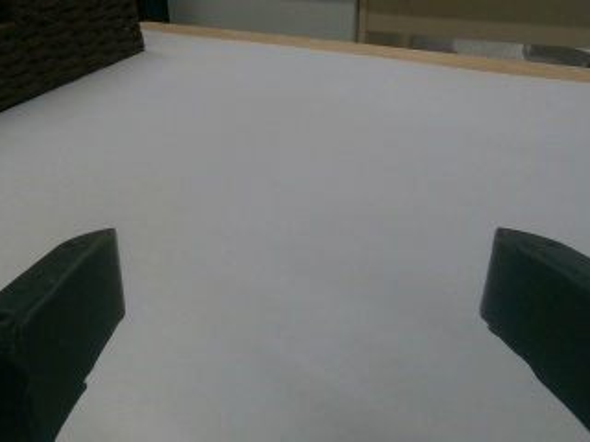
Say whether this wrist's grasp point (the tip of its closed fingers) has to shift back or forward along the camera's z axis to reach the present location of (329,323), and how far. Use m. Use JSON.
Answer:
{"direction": "forward", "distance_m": 0.066}

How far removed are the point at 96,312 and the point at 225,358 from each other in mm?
97

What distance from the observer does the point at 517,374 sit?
159 mm

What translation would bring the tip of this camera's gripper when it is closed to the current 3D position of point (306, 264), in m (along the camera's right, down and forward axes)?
(0.007, 0.016, 0.093)

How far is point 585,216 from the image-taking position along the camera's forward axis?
0.225 m

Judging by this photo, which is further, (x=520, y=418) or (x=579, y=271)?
(x=520, y=418)

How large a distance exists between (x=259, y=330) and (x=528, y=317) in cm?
11.5

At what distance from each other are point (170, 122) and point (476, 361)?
0.930ft

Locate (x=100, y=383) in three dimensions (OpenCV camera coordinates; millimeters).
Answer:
(-80, 67, 158)

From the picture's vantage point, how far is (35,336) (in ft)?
0.195

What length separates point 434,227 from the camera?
0.731ft

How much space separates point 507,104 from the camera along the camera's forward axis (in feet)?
1.077

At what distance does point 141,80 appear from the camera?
41.6 centimetres

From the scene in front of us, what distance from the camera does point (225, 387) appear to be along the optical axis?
15.6cm

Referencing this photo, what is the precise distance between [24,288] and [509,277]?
0.309 ft

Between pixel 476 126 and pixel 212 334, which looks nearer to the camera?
pixel 212 334

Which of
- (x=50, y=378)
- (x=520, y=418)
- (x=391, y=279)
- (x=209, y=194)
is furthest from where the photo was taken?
(x=209, y=194)

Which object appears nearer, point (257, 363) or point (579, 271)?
point (579, 271)

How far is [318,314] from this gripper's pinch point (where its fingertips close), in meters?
0.079

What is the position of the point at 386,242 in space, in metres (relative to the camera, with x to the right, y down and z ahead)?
(0.047, 0.011, 0.216)

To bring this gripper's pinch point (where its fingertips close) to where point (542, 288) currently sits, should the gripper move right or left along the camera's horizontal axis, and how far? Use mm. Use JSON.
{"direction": "right", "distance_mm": 49}

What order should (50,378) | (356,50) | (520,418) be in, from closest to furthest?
(50,378) → (520,418) → (356,50)

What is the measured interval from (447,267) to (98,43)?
0.438 metres

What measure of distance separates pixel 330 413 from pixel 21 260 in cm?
18.7

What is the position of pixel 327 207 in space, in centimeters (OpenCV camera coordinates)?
(1.8, -0.8, 24.0)

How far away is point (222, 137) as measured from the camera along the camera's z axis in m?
0.311

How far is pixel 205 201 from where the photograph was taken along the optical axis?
9.80 inches
